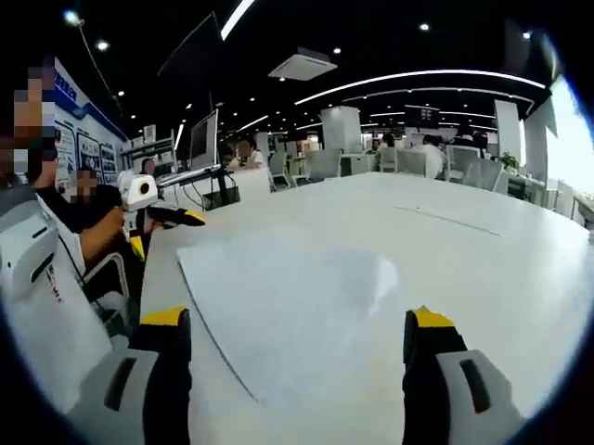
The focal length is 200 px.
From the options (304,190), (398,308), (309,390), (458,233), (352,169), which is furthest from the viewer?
(352,169)

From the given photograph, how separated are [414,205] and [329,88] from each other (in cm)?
509.0

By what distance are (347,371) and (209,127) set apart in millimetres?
925

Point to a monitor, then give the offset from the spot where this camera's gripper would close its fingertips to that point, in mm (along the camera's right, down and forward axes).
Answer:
[204,139], offset (-441, -453, 638)

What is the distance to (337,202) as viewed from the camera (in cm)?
56.0

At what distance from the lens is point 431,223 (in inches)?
13.65

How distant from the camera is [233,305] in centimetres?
20.2

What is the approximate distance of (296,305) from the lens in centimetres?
19.6

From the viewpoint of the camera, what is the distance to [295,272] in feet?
0.841

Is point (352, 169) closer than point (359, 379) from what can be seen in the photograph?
No

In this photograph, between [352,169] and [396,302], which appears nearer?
[396,302]

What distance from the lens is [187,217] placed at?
358 mm

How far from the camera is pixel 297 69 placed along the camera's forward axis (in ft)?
8.789

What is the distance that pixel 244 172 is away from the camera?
2058mm

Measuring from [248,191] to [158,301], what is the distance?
2.013 meters

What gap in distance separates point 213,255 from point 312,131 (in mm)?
6211

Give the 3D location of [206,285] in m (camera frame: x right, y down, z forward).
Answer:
(-0.125, 0.082, 0.238)

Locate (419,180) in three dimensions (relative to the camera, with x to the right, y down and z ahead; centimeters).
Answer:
(60.2, -22.4, 81.5)
